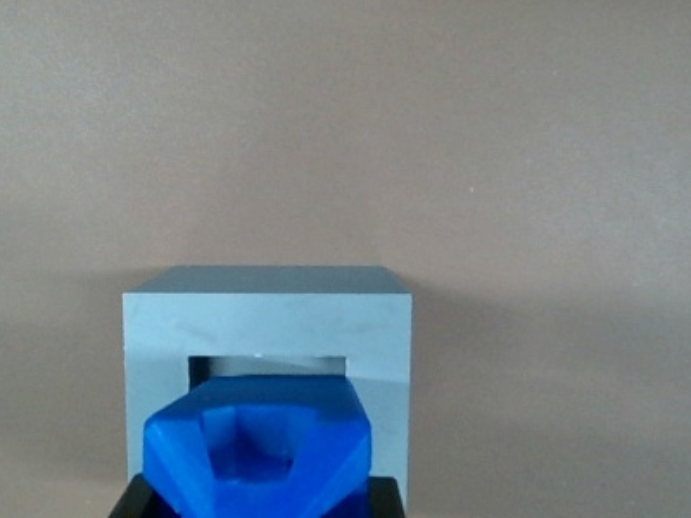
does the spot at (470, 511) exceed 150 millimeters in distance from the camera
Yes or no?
Yes.
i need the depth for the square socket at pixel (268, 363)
210 millimeters.
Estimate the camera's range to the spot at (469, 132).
281 millimeters.
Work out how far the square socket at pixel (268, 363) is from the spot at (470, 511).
144 millimeters.
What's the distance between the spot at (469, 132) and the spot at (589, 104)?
52 millimeters.
